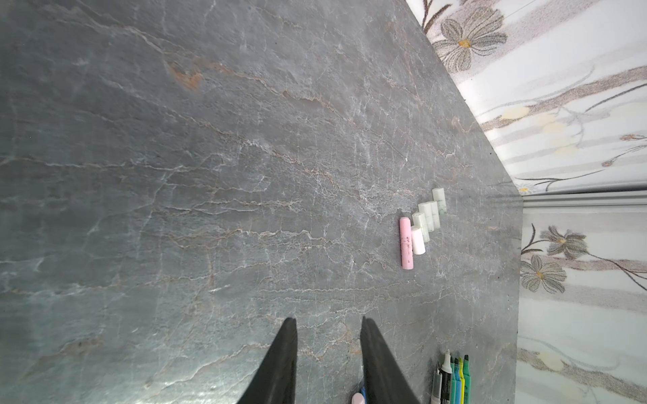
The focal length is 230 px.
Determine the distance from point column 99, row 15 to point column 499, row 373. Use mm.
746
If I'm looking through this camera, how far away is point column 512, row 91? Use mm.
438
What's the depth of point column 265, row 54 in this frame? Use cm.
17.8
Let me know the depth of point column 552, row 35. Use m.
0.343
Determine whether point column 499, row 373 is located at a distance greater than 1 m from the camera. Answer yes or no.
No.
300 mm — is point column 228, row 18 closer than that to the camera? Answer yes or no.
Yes.
